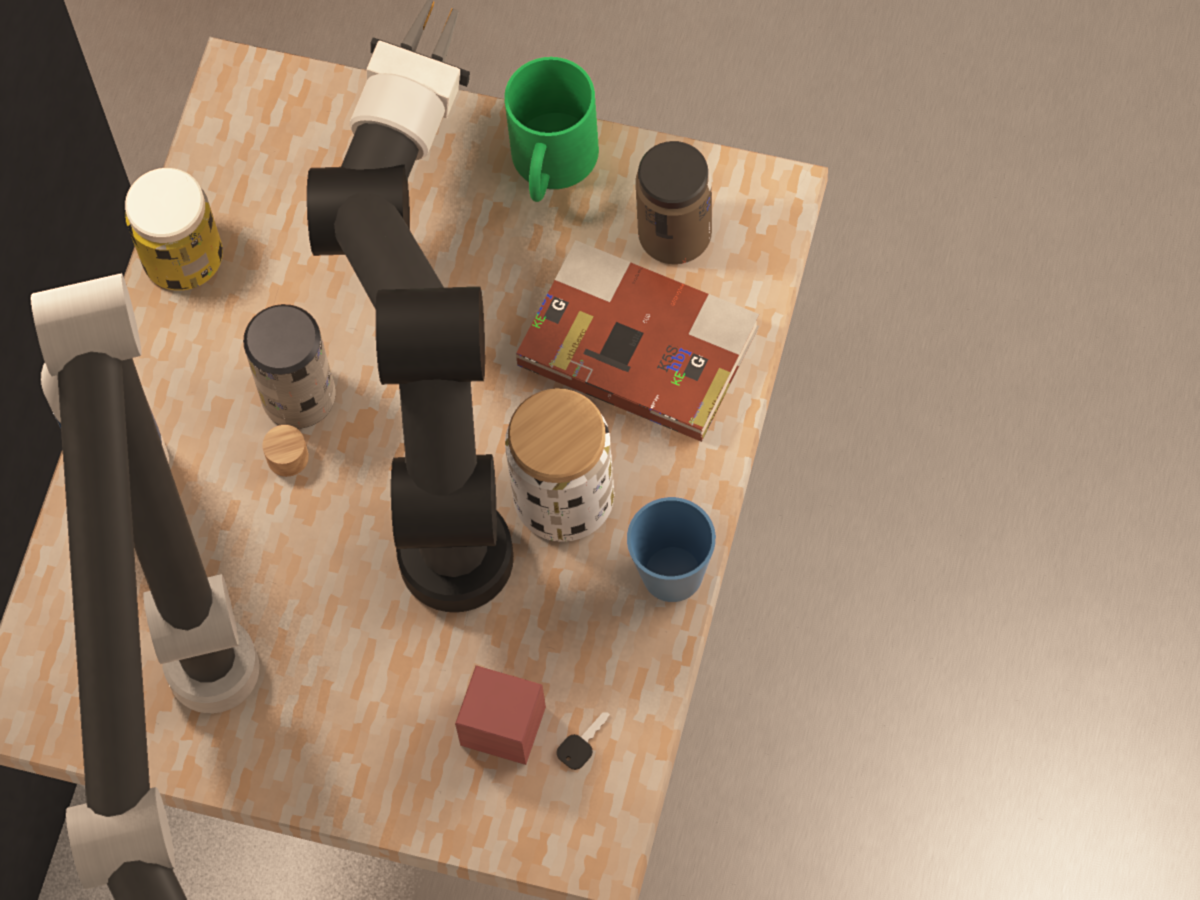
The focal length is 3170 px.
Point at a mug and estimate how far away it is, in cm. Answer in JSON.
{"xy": [551, 124], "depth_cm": 289.6}
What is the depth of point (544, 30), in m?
4.006
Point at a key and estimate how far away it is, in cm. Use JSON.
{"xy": [580, 745], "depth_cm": 265.9}
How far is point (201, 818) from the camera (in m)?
3.608
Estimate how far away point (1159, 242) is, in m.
3.856
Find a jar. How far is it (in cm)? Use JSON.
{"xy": [173, 229], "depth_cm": 275.1}
